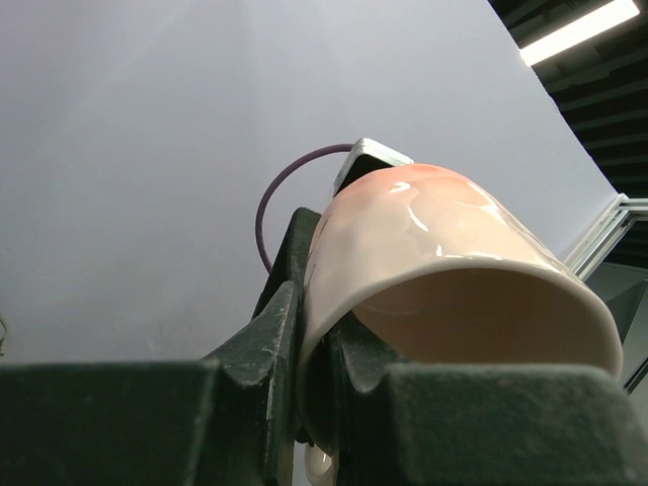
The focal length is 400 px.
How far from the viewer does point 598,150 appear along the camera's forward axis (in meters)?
2.845

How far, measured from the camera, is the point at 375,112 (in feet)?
2.095

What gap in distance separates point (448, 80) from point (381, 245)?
2.130 feet

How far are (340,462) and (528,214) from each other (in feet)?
2.496

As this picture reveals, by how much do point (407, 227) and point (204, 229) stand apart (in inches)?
21.87

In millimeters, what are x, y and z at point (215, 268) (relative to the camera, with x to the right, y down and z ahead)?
(-163, 37, 636)

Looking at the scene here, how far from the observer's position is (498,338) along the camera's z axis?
0.475ft

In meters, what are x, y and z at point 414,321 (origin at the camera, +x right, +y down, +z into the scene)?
(0.043, 0.033, 0.173)

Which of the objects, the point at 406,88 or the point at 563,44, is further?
the point at 563,44

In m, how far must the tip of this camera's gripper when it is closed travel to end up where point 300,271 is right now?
0.051

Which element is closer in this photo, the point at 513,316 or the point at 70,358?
the point at 513,316

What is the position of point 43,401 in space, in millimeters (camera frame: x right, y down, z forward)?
(-23, 13, 32)

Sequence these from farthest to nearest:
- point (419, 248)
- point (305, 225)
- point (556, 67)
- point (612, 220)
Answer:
1. point (556, 67)
2. point (612, 220)
3. point (305, 225)
4. point (419, 248)

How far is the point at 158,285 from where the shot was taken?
623 millimetres

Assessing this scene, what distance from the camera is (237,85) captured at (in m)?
0.596

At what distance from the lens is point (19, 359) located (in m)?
0.588

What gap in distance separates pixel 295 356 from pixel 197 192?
0.540m

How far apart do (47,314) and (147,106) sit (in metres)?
0.348

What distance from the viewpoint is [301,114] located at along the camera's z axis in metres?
0.619

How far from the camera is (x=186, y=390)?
0.037 m

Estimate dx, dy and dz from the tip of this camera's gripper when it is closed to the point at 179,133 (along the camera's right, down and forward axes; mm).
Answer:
(-203, -187, 441)

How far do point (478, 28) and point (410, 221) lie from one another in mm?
702

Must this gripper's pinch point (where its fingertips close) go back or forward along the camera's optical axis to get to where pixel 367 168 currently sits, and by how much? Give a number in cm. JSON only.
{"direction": "forward", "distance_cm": 9.8}

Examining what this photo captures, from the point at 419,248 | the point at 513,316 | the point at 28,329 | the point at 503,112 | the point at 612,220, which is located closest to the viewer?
the point at 419,248

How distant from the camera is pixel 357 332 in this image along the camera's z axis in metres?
0.098

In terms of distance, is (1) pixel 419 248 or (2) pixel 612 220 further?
(2) pixel 612 220

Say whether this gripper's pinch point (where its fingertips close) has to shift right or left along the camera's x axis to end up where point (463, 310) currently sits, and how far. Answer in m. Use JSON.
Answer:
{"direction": "right", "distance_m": 0.061}
